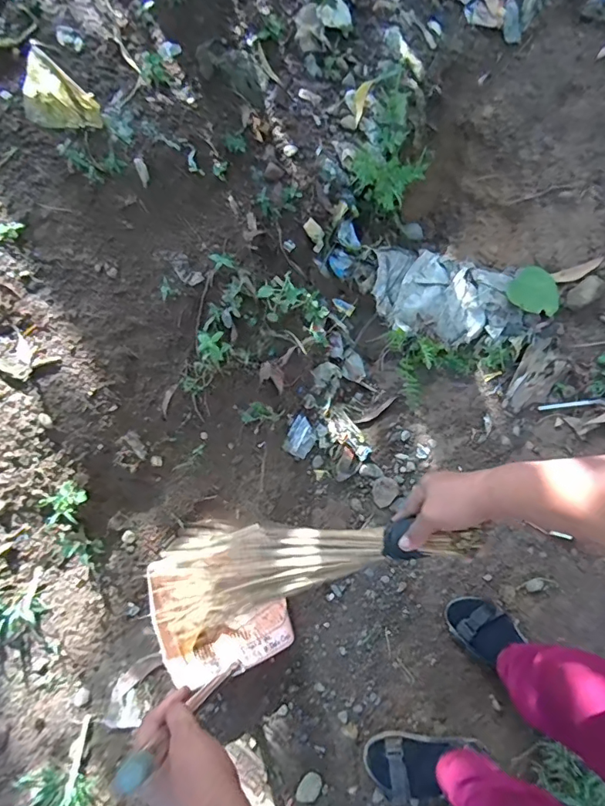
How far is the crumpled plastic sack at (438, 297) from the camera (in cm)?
121.4
